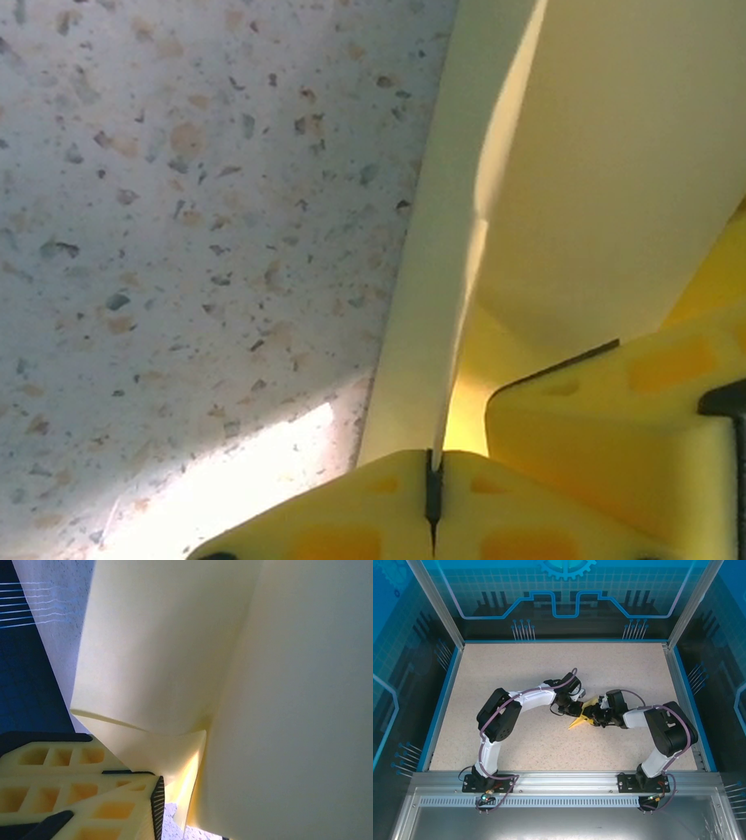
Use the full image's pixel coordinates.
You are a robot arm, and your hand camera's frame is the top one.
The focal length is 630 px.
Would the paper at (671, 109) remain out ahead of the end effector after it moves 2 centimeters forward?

Yes.

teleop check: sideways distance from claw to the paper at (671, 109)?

Right: 1.7 inches.

